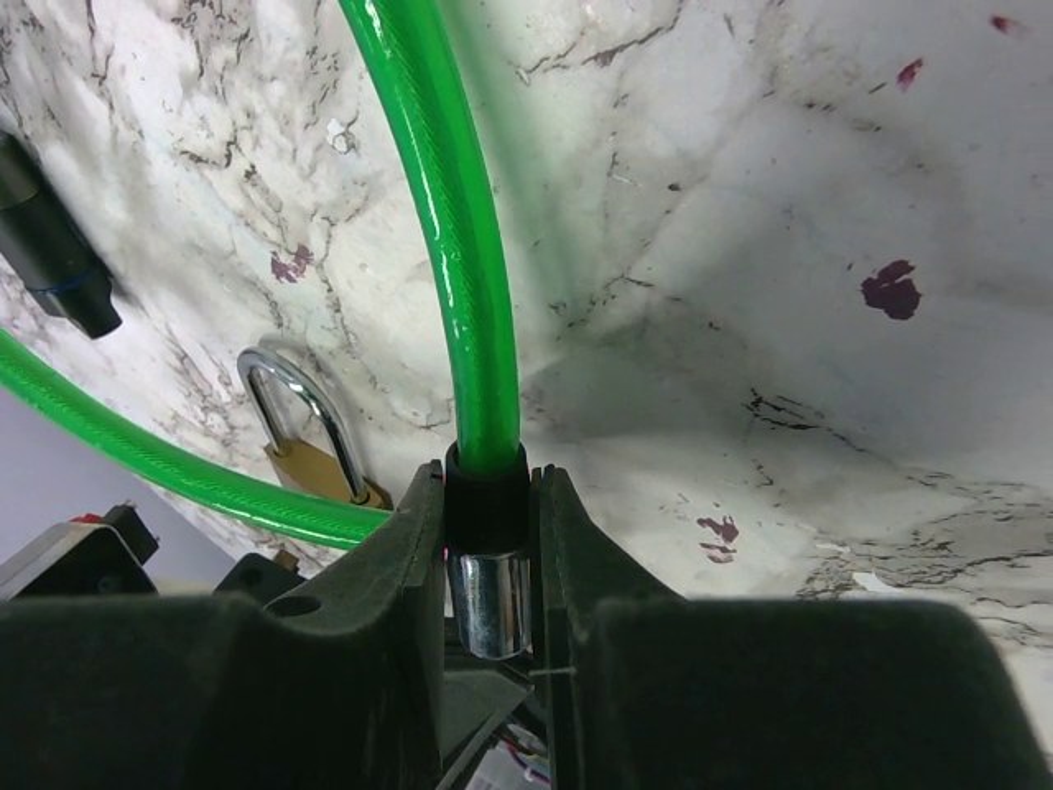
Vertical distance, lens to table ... 86 mm
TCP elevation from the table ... 22 mm
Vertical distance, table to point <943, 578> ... 0 mm
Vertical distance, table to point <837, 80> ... 0 mm
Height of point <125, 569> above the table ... 77 mm
